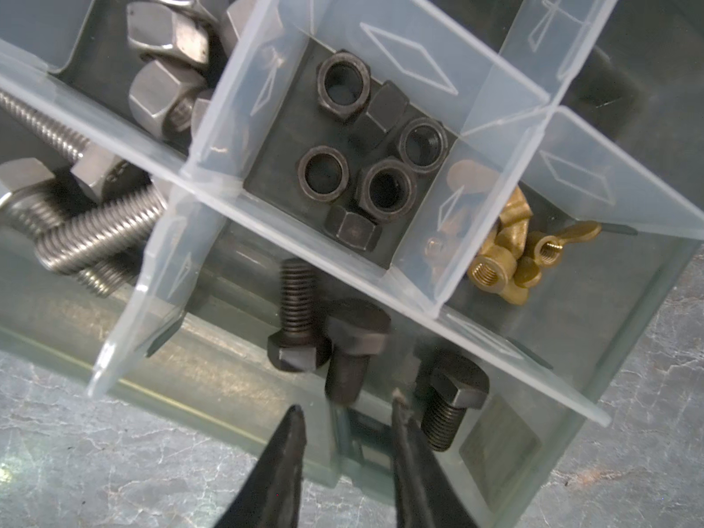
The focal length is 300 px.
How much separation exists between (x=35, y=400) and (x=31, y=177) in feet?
0.32

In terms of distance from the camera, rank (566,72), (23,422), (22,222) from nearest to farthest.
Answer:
(566,72)
(22,222)
(23,422)

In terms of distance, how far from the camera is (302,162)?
11.4cm

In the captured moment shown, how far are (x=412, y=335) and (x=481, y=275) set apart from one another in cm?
4.2

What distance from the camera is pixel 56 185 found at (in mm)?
108

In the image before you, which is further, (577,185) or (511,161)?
(577,185)

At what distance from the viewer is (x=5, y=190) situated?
0.301 ft

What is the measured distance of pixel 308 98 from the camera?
0.396ft

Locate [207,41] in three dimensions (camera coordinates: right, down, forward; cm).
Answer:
(-5.1, -7.4, 10.2)

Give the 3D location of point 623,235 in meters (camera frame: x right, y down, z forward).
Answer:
(0.109, -0.011, 0.124)

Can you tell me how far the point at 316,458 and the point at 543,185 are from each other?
0.450 ft

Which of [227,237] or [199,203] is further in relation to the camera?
[227,237]

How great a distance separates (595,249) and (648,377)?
10.1 centimetres

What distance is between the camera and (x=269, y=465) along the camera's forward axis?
7.0cm

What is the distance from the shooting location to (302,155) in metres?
0.11

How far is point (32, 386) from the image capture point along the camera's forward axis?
129 millimetres

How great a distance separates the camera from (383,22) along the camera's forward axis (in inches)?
3.32

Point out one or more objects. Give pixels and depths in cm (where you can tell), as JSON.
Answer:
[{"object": "black screws", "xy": [302, 328], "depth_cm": 12.1}, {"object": "dividers", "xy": [259, 215]}]
